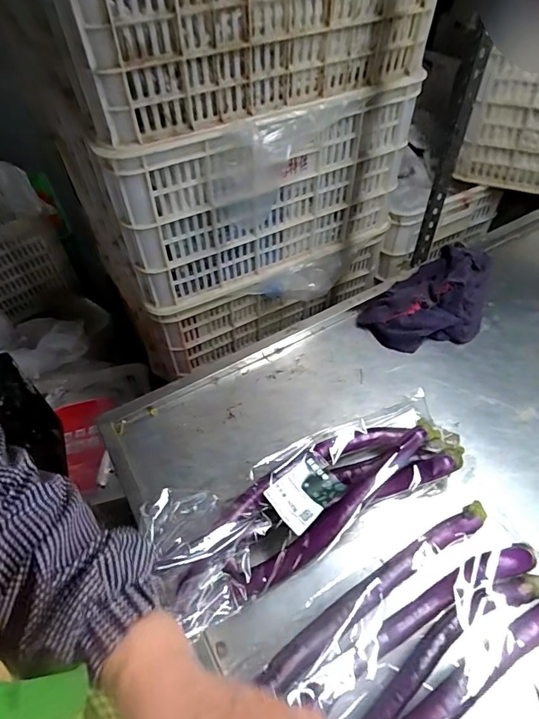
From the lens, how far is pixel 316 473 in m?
0.523

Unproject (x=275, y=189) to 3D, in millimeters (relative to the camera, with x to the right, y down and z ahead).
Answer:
(11, -306, 797)

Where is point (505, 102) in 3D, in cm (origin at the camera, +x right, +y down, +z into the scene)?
(55.4, -60.2, 103.9)

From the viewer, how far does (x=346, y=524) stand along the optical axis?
50.2 centimetres

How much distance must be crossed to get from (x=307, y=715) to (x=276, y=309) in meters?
0.867

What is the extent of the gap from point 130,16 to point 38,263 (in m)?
1.076

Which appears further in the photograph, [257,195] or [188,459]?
[257,195]

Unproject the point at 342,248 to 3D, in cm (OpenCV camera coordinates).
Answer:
(17.2, -26.2, 104.3)

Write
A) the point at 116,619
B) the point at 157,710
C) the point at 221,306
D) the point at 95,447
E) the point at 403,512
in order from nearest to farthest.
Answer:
the point at 157,710 < the point at 116,619 < the point at 403,512 < the point at 221,306 < the point at 95,447

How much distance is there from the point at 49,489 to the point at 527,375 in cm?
66.1

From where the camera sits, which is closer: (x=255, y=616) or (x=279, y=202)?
(x=255, y=616)

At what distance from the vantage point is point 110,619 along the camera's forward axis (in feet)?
0.929

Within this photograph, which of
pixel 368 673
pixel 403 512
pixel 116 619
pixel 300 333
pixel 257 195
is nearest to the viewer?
pixel 116 619

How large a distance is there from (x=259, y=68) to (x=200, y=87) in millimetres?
104

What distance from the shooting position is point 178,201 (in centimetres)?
74.6

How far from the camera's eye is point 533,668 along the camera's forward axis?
0.446 m

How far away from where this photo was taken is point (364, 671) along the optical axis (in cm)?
42.3

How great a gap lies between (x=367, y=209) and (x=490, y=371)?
1.636ft

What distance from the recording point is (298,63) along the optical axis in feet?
2.303

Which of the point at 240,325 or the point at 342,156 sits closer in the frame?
the point at 342,156

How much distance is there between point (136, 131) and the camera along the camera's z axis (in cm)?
65.3

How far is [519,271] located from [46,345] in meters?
1.271

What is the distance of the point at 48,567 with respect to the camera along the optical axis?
28.9cm
